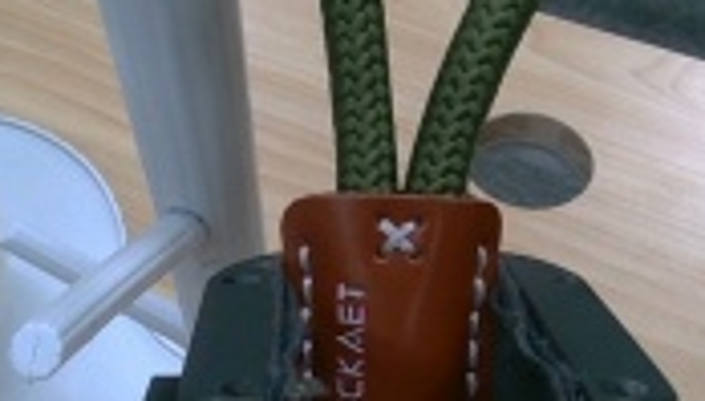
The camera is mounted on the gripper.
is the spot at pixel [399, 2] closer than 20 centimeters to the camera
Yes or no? no
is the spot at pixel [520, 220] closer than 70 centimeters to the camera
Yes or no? yes
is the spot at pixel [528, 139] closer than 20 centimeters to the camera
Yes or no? no
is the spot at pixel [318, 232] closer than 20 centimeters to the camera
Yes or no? yes
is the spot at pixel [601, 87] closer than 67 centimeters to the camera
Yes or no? yes
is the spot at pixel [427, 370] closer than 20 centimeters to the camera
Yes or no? yes
